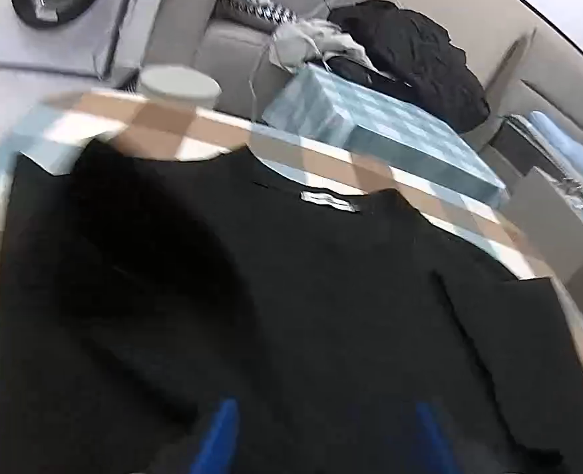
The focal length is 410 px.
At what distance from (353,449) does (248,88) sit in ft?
5.324

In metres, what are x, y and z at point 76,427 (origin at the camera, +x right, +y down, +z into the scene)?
(-0.115, 0.094, 0.175)

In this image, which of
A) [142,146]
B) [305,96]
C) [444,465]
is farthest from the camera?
[305,96]

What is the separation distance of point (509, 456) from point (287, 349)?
8.05 inches

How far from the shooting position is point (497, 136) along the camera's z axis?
269.7 cm

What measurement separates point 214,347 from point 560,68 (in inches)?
139.55

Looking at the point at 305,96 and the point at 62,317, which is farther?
the point at 305,96

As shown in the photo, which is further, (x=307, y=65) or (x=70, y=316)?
(x=307, y=65)

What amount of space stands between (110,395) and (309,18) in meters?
2.461

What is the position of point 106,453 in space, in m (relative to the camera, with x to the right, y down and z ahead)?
(-0.097, 0.105, 0.172)

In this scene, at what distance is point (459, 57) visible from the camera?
184.5 centimetres

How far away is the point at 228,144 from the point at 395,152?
0.728 m

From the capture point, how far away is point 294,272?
13.83 inches

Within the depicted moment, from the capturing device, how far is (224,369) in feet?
0.796

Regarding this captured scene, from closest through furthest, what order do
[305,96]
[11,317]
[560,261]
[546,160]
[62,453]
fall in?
[62,453]
[11,317]
[560,261]
[305,96]
[546,160]

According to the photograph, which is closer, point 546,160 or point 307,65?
point 307,65

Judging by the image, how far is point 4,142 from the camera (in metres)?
0.377

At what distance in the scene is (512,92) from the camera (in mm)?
2668

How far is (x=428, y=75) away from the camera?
1739 millimetres

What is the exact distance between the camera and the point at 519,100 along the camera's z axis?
8.891ft

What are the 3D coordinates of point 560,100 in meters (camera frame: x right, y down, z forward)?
(2.211, -1.244, 2.788)

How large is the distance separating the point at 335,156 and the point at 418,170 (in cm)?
62.2

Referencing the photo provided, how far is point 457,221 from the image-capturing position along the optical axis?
65.1 cm
